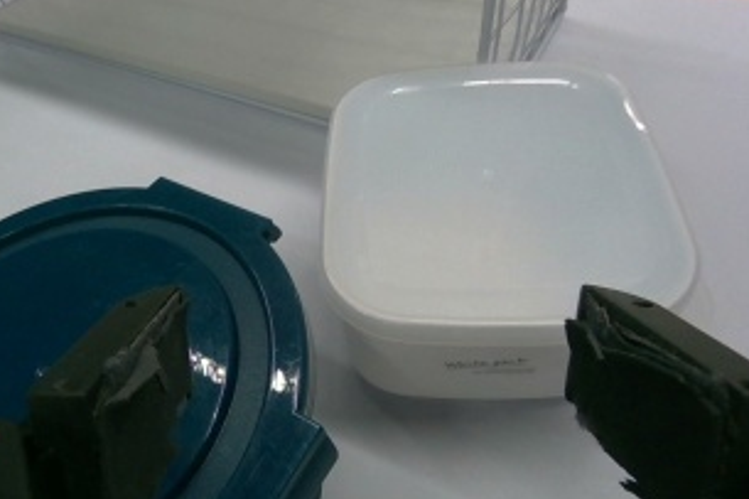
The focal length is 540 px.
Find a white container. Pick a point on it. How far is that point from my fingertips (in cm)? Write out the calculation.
Where the fingertips would meet: at (375, 318), depth ≈ 11.2 cm
White container: at (502, 205), depth ≈ 17.7 cm
Ahead = object depth - fingertip depth = 17.7 - 11.2 = 6.5 cm
Right of the fingertips ≈ 4.7 cm
Down from the fingertips ≈ -3.4 cm
Distance = √(ahead² + right² + down²) = √(6.5² + 4.7² + (-3.4)²) = 8.7 cm
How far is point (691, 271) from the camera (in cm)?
14.9
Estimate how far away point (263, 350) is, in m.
0.150
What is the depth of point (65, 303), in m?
0.172
